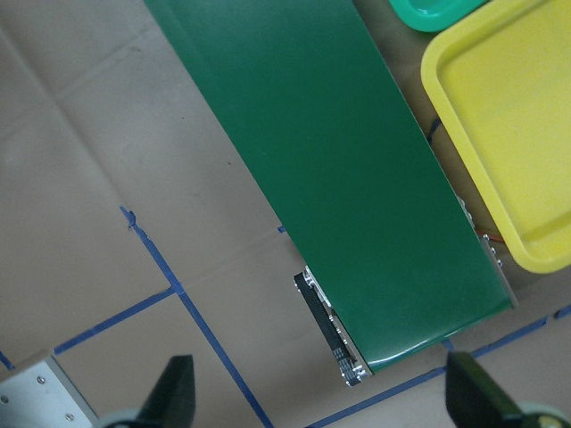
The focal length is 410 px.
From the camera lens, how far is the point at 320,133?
0.365 m

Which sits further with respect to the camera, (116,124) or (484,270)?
(116,124)

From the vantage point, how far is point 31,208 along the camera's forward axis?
0.471 meters

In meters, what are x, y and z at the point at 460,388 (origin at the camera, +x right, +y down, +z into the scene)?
(0.055, 0.057, 0.133)

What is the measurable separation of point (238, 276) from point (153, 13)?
28.0cm

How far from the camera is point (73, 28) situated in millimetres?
424

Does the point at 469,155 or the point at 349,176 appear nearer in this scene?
the point at 349,176

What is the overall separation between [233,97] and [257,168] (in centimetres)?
6.5

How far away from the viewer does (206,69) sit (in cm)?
35.7

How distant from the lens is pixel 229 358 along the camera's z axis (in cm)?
49.9

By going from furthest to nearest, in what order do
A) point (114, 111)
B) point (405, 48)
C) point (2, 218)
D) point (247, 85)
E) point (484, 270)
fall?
1. point (2, 218)
2. point (114, 111)
3. point (405, 48)
4. point (484, 270)
5. point (247, 85)

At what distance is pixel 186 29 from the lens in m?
0.350

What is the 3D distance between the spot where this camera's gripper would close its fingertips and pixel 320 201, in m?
0.230

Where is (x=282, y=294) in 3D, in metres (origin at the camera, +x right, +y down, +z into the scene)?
(-0.010, 0.097, 0.477)

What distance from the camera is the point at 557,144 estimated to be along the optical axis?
42.1 cm

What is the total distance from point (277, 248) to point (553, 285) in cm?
31.1

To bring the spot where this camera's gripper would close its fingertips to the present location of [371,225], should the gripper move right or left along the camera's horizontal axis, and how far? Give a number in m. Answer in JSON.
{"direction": "right", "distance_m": 0.064}

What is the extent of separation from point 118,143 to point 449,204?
1.135ft

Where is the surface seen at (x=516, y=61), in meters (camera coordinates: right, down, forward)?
(0.222, -0.148, 0.406)

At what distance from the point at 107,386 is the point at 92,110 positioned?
33.9cm

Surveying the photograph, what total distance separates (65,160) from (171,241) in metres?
0.146

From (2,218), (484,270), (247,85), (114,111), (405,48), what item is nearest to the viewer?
(247,85)

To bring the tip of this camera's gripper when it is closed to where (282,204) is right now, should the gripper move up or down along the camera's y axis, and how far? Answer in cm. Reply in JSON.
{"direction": "up", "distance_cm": 6.6}

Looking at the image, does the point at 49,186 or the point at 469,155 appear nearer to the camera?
the point at 469,155

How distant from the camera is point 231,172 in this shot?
0.448 m

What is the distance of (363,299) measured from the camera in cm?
39.6

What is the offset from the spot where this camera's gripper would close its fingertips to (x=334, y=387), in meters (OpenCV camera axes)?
(0.042, 0.154, 0.341)
